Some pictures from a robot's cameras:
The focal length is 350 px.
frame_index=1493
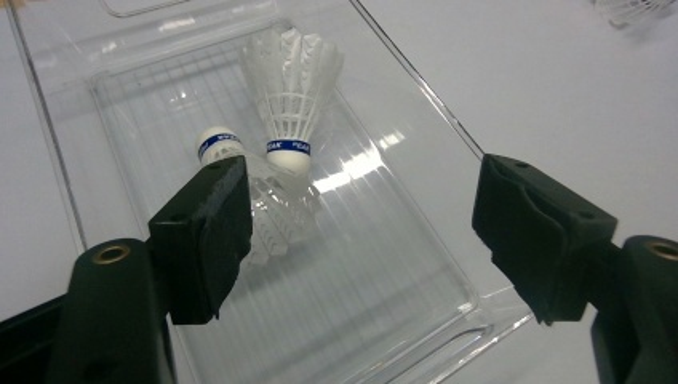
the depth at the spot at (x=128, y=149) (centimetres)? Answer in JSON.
{"estimate_cm": 22.0}
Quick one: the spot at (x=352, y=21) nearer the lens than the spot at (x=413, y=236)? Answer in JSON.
{"estimate": false}
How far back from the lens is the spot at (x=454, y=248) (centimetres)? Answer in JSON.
{"estimate_cm": 21.1}
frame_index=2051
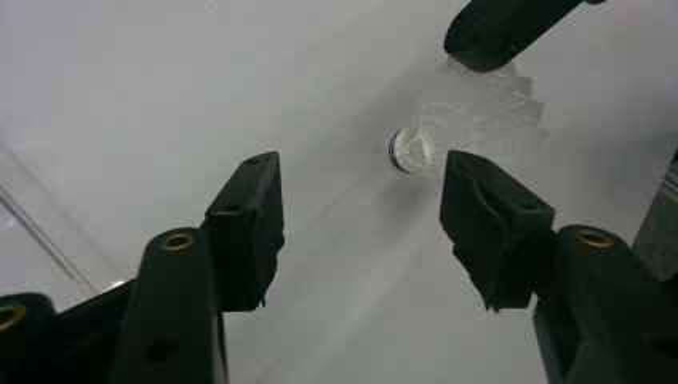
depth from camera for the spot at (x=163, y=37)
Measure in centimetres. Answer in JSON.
{"estimate_cm": 26.1}
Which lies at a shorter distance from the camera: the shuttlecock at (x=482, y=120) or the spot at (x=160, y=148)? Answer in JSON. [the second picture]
{"estimate": "shuttlecock at (x=482, y=120)"}
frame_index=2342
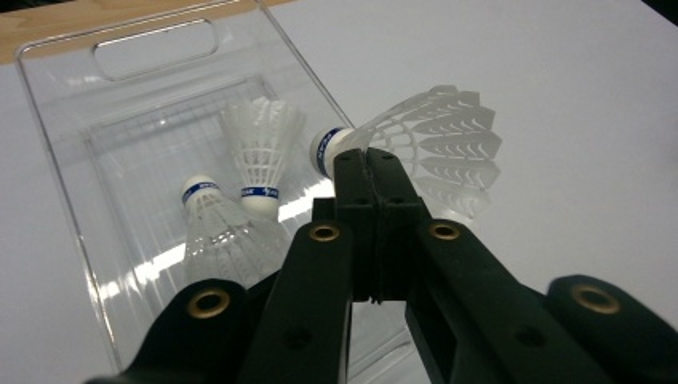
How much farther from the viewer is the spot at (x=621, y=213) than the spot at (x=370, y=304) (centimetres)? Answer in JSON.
{"estimate_cm": 7.1}
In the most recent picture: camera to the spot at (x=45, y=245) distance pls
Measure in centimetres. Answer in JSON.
{"estimate_cm": 22.8}
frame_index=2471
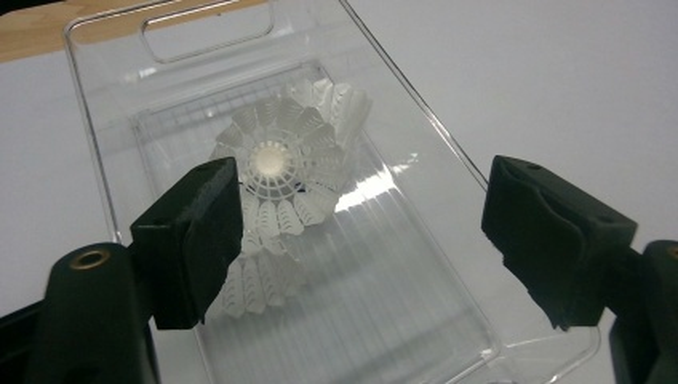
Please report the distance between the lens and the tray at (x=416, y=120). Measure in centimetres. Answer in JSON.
{"estimate_cm": 27.2}
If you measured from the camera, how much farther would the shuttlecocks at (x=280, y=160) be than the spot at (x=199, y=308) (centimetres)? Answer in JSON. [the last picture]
{"estimate_cm": 12.4}
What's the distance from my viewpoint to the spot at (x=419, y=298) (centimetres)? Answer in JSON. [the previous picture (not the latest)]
{"estimate_cm": 8.0}
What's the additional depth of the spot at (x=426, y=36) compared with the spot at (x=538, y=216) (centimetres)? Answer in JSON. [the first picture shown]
{"estimate_cm": 21.0}
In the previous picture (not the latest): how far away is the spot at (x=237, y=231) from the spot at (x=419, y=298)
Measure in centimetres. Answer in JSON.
{"estimate_cm": 17.2}
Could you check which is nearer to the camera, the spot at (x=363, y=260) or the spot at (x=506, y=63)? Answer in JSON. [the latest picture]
{"estimate": "spot at (x=363, y=260)"}
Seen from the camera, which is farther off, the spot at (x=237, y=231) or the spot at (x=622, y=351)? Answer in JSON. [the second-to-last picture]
{"estimate": "spot at (x=237, y=231)"}
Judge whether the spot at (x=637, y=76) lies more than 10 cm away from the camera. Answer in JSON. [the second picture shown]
{"estimate": true}
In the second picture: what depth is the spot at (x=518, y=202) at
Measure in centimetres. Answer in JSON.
{"estimate_cm": 7.8}
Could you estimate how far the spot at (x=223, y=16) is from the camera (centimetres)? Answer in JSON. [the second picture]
{"estimate_cm": 27.9}
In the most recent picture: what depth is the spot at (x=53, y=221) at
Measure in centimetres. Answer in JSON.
{"estimate_cm": 21.7}
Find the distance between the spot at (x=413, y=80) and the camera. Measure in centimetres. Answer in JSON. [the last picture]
{"estimate_cm": 29.3}
